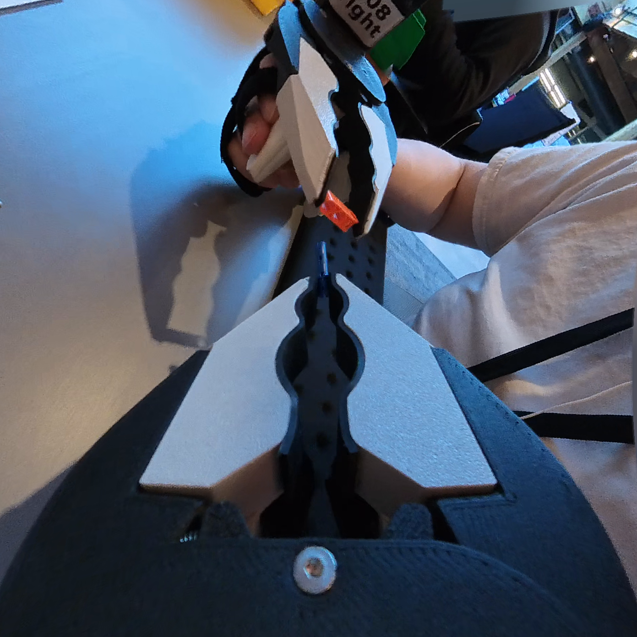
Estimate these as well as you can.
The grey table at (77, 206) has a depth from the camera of 19.4 centimeters.
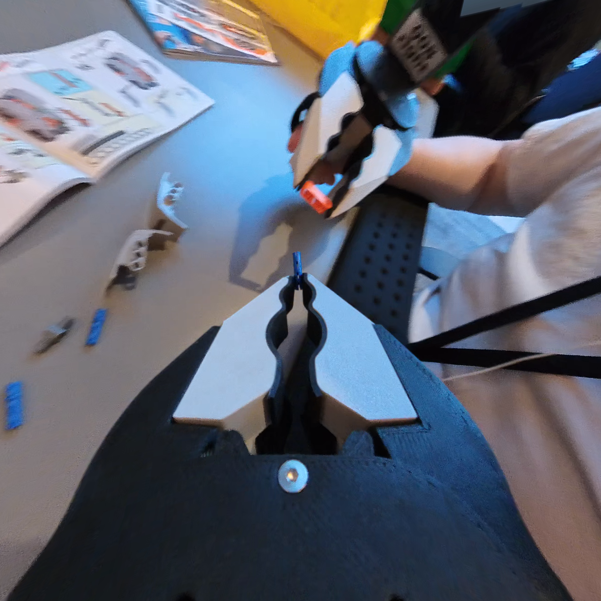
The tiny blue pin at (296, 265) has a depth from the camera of 15.4 centimeters.
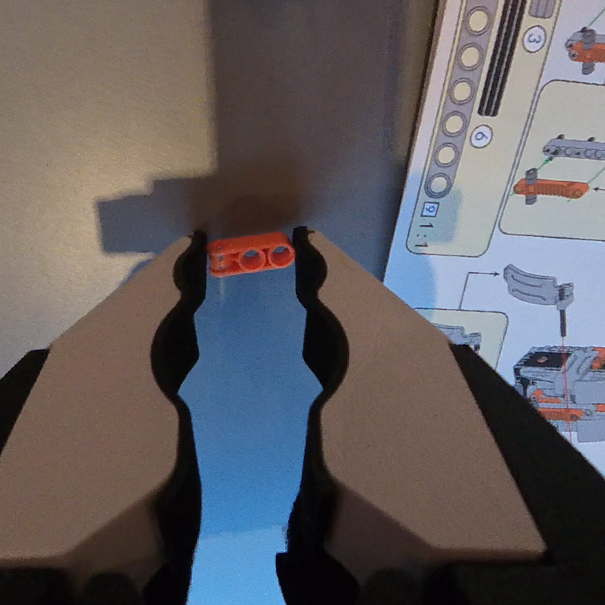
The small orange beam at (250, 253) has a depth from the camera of 14.8 centimeters.
